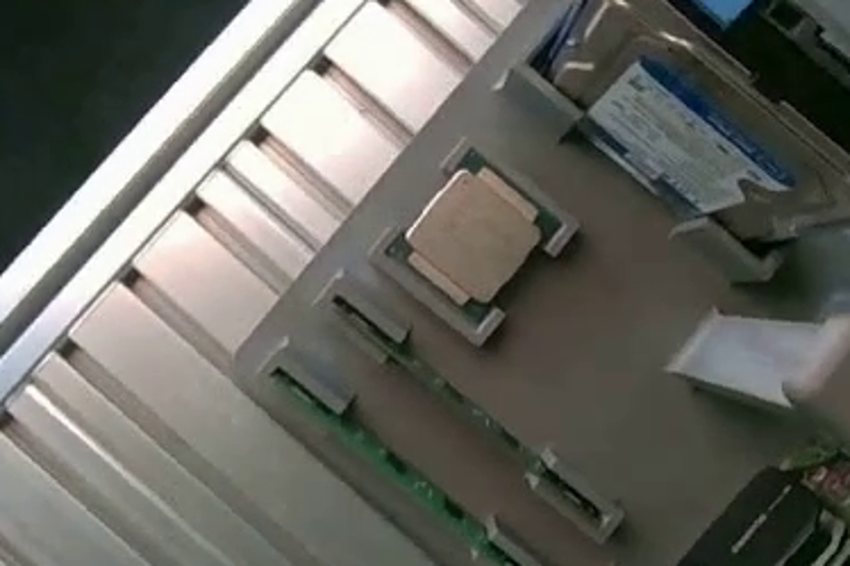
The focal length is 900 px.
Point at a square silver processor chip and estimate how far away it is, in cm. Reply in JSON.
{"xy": [473, 239], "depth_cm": 35.6}
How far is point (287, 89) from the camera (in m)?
0.379
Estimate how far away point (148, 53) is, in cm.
122.8
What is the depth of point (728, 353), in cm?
32.8
